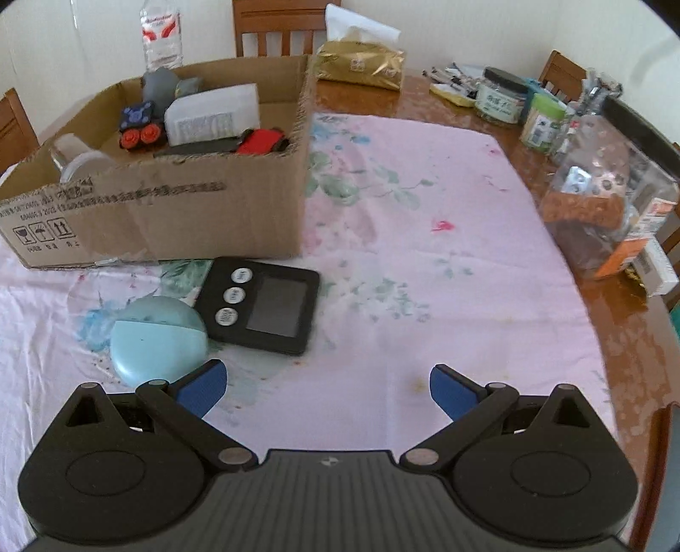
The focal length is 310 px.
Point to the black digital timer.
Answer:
(264,309)

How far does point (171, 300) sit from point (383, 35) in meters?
0.421

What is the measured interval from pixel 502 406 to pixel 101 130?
42.1cm

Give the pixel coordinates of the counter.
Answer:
(628, 339)

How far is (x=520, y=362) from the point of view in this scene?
16.2 centimetres

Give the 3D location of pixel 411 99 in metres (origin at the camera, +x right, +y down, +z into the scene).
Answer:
(0.118, -0.275, 0.384)

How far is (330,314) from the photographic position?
0.579 feet

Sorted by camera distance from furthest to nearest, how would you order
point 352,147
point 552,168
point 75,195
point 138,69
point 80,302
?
point 138,69 → point 552,168 → point 352,147 → point 80,302 → point 75,195

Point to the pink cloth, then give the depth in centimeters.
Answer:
(425, 263), 20.1 centimeters

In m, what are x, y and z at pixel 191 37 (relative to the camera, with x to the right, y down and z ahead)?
(-0.531, -0.981, 0.835)

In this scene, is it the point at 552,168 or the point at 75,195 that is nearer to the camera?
the point at 75,195

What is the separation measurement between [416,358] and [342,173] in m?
0.168

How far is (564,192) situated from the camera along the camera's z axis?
0.226 meters

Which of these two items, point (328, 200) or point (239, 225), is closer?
point (239, 225)

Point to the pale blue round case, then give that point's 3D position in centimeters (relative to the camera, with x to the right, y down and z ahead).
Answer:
(157, 342), at (-8.2, 2.4, 13.4)

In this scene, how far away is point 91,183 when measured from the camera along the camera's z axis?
0.423 feet

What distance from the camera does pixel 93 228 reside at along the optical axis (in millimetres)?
155

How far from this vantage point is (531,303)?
0.611 feet

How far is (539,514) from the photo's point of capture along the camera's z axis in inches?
1.31

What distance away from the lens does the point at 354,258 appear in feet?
0.658
